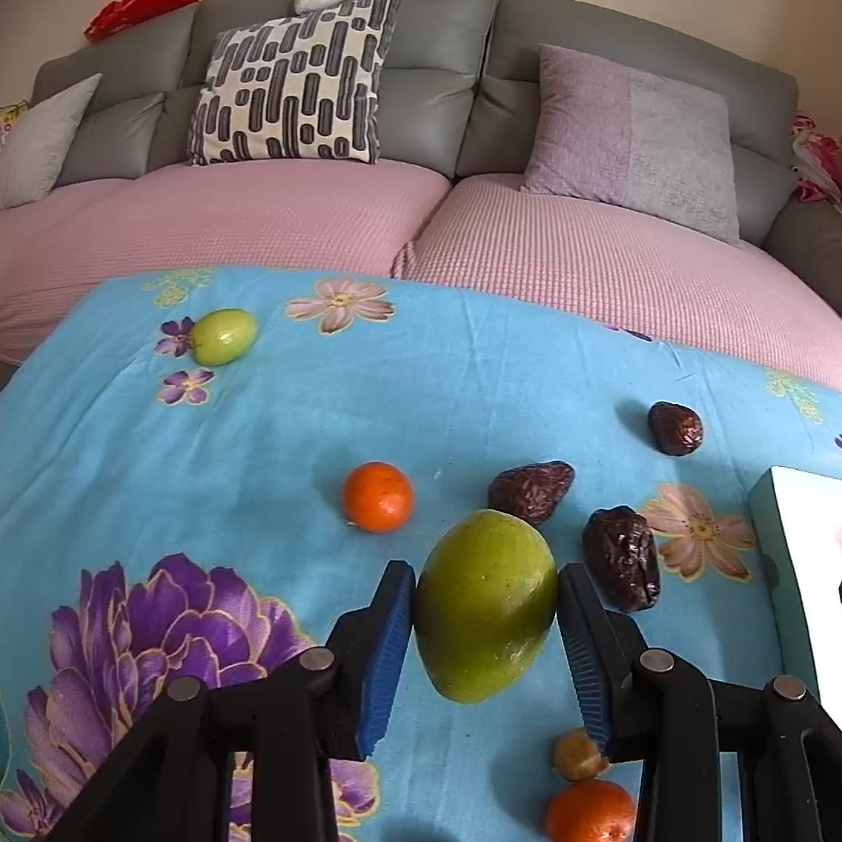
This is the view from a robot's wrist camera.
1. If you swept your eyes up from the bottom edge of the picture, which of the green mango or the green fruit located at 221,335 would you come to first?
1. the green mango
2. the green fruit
1
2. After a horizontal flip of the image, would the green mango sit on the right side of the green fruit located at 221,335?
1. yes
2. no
2
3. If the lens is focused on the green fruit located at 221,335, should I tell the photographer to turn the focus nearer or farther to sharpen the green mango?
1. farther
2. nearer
2
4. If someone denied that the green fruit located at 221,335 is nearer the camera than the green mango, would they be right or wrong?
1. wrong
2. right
2
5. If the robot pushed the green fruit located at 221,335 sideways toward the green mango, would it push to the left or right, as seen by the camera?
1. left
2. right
2
